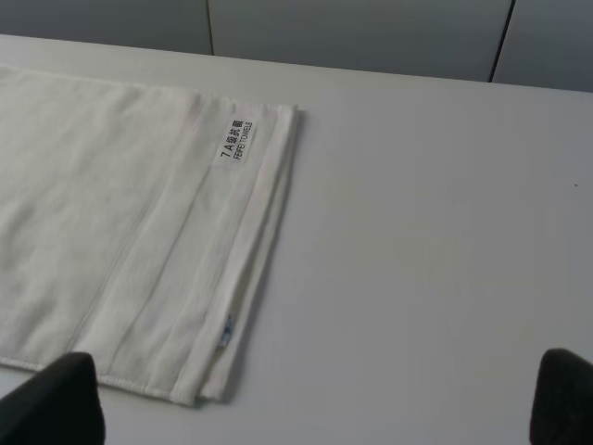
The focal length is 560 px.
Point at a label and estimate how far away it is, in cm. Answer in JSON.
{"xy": [233, 148], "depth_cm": 55.8}
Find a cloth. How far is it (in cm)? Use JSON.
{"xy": [139, 213], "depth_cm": 49.9}
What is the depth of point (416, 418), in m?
0.38
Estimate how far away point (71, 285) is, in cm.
44.7
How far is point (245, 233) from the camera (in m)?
0.48
